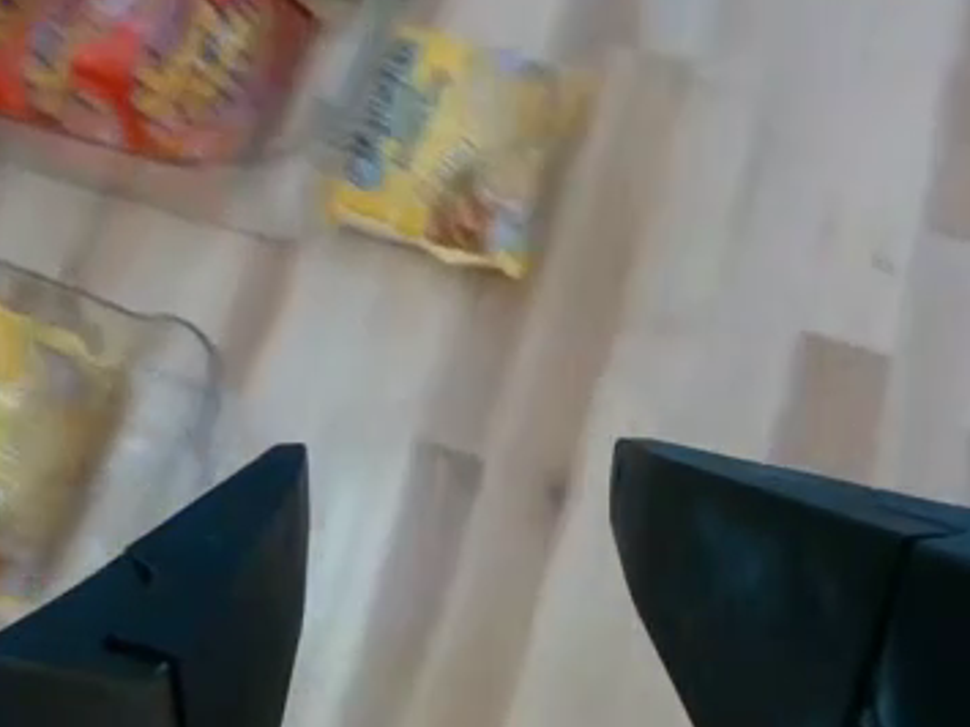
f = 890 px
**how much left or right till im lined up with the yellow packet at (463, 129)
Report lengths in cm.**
Right: 3.4 cm.

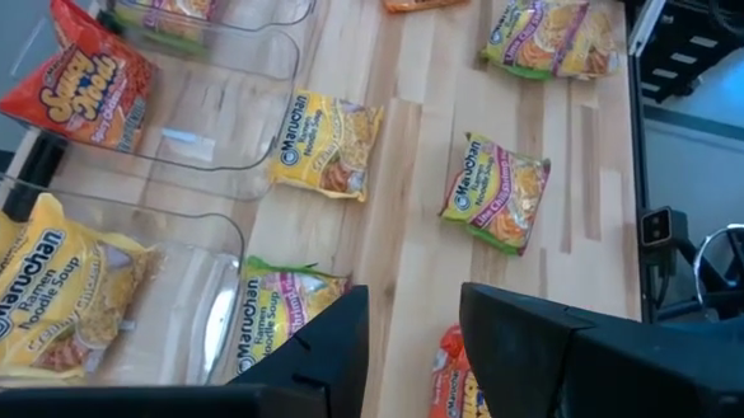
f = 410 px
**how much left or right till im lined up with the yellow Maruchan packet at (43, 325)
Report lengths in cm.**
Left: 29.0 cm.

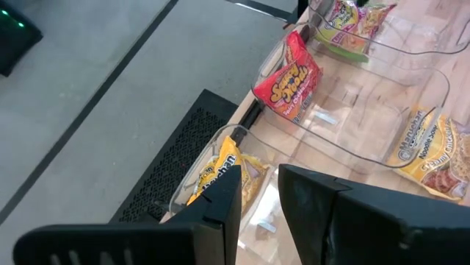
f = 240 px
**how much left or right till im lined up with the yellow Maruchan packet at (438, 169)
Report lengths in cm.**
Right: 29.4 cm.

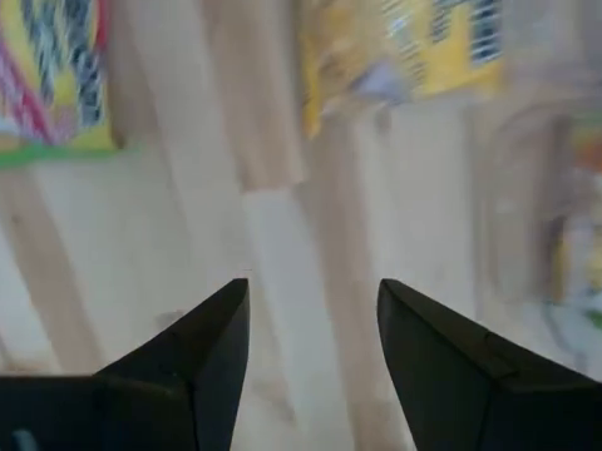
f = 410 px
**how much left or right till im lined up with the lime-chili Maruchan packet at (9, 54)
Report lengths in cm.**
Left: 15.6 cm.

